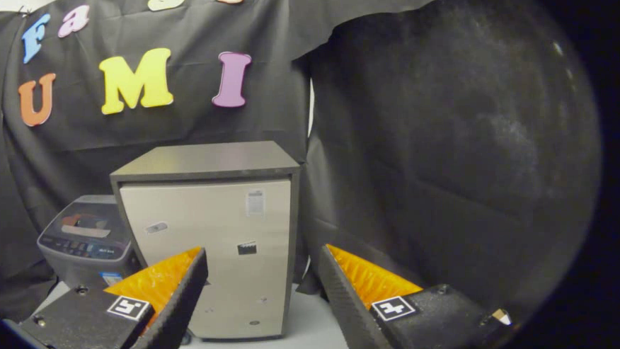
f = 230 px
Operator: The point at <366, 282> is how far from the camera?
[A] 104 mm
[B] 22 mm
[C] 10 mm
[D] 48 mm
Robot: [A]
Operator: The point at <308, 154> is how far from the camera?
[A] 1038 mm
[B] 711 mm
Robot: [A]
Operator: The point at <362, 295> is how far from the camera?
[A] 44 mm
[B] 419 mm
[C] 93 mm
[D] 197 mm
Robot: [C]
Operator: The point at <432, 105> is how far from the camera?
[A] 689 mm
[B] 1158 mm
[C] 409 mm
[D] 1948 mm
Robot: [C]
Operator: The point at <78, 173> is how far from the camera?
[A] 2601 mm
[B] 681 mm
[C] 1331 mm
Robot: [B]
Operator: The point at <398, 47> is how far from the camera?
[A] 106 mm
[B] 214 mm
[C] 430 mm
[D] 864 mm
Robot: [C]
